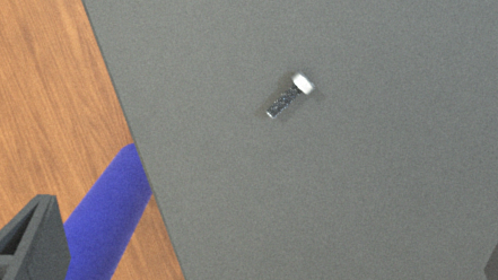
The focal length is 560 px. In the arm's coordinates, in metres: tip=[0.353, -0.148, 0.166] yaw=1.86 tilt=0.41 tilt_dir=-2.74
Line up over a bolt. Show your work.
Bolt: pixel (291, 94)
Spot straight below the gripper: (271, 66)
Gap right in the image: about 0.010 m
Gap up in the image: about -0.010 m
Image right, in the arm's axes = (cos(yaw), sin(yaw)) = (cos(1.86), sin(1.86)) = (-0.285, 0.958)
Image up, in the arm's axes = (-sin(yaw), cos(yaw)) = (-0.958, -0.285)
Move = gap right * image right + gap up * image up = 0.010 * (-0.285, 0.958) + (-0.010) * (-0.958, -0.285) = (0.007, 0.012) m
Target = tip + move = (0.353, -0.148) + (0.007, 0.012) = (0.360, -0.136) m
Length of the move = sqrt(0.007^2 + 0.012^2) = 0.014 m
Lined up before moving (within 0.02 m)? 0.014 < 0.02, so yes
